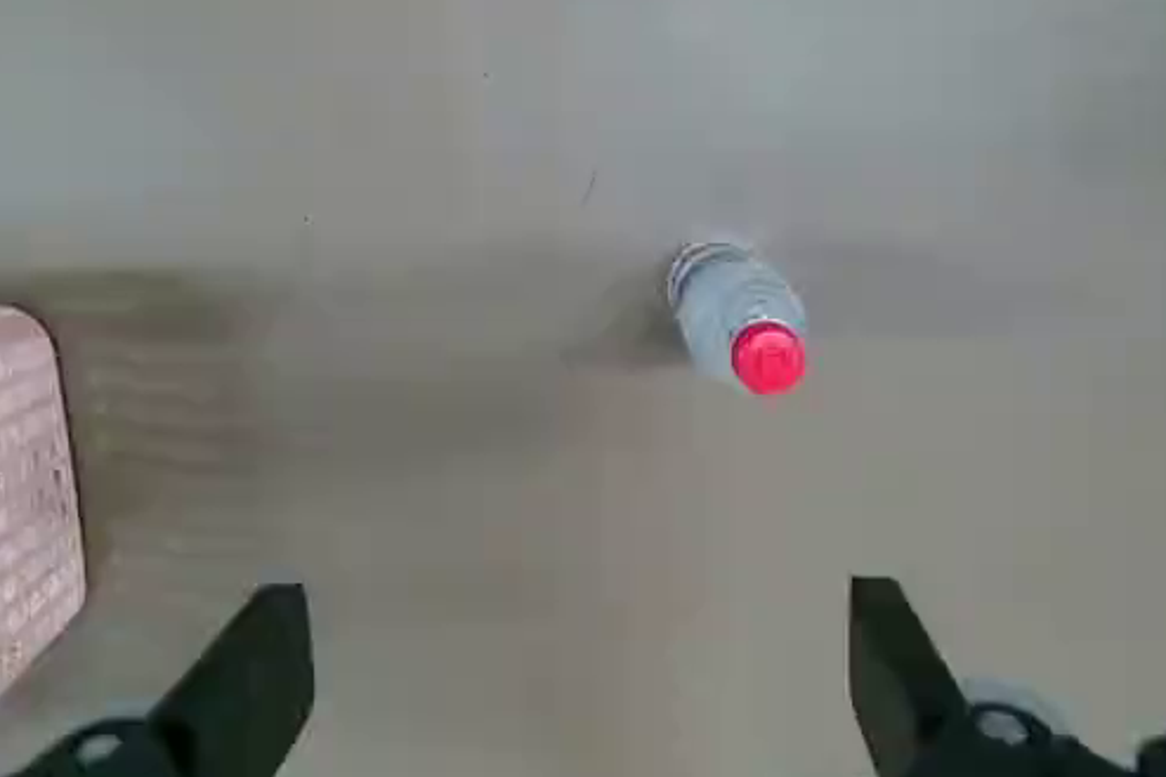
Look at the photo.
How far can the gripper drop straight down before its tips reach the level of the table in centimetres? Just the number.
46.3
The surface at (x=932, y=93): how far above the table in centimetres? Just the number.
0.0
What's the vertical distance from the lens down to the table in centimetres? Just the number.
61.0
